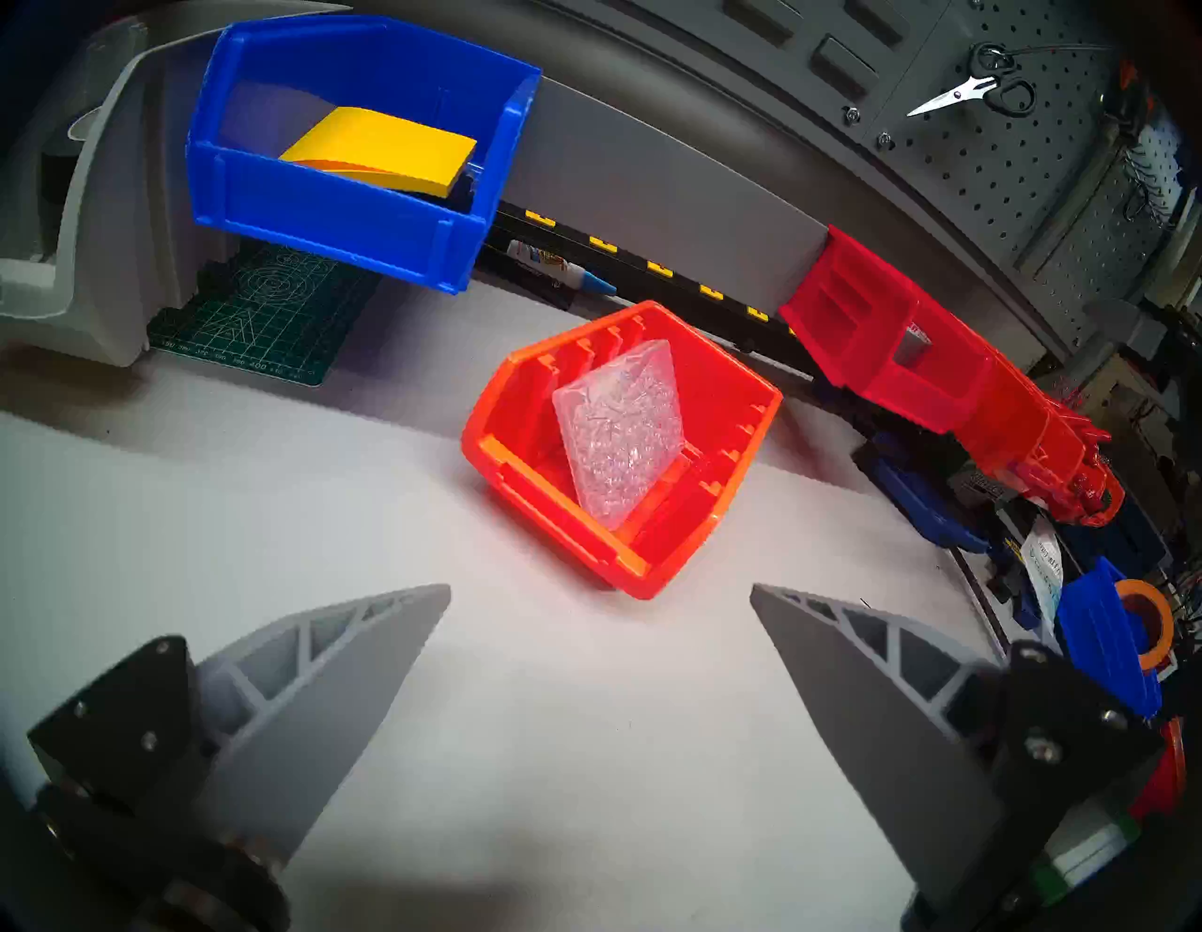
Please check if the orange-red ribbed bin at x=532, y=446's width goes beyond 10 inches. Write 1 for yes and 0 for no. 0
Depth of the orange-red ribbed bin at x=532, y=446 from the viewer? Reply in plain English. The distance between the lens and the orange-red ribbed bin at x=532, y=446 is 23.0 centimeters.
